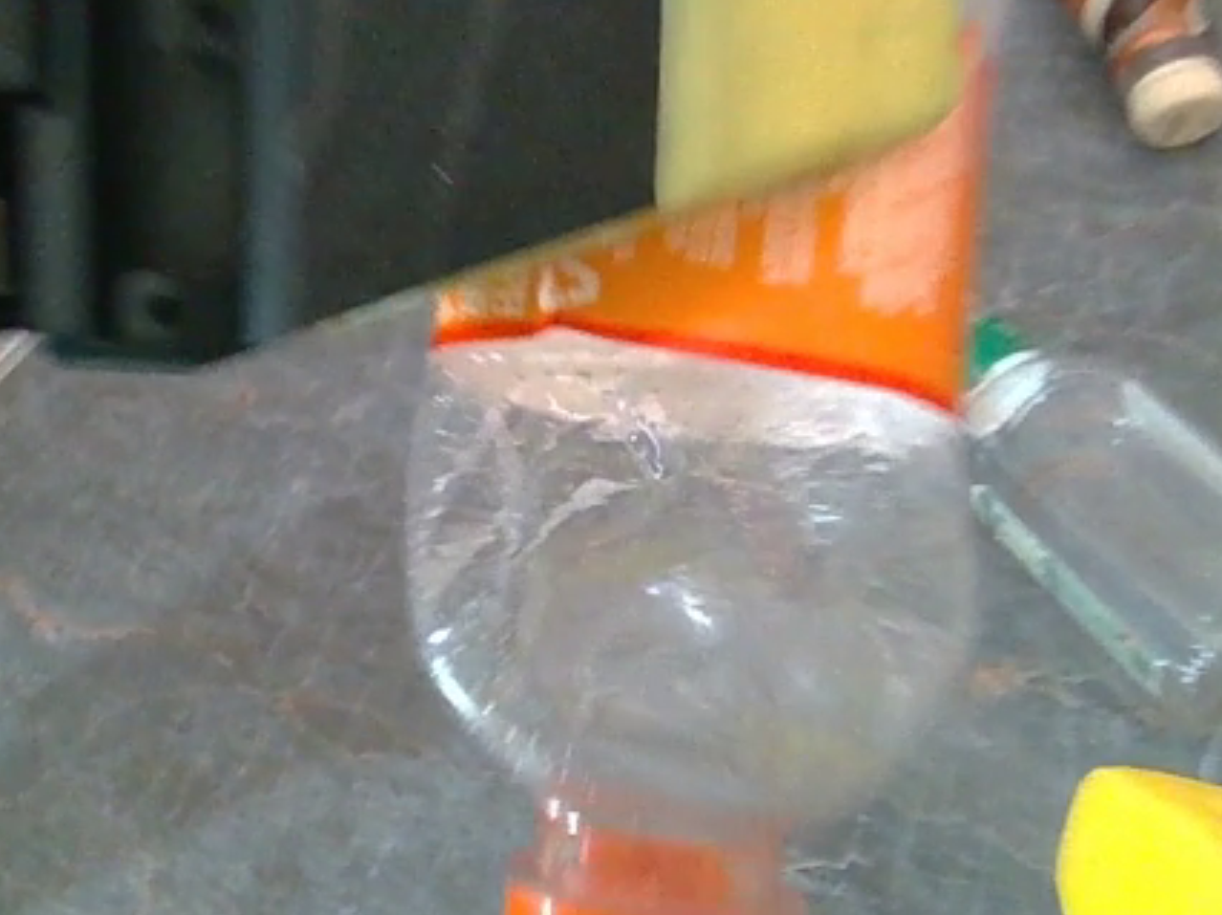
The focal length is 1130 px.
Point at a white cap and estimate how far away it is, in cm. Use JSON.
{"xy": [1180, 107], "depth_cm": 41.4}
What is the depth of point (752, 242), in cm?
10.7
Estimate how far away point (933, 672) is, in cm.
10.7
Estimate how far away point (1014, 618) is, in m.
0.36
